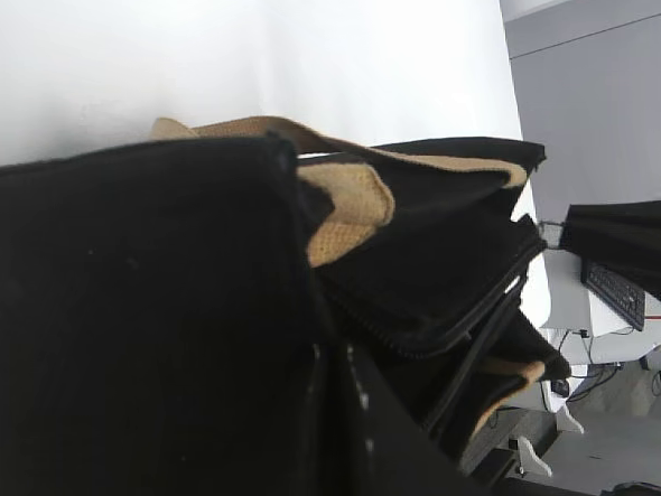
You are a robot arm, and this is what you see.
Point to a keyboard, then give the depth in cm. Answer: (617, 293), 96.3 cm
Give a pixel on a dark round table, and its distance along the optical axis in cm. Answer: I don't see a dark round table.
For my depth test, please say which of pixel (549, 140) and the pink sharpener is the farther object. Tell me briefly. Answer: I can't tell, because I don't see any pink sharpener.
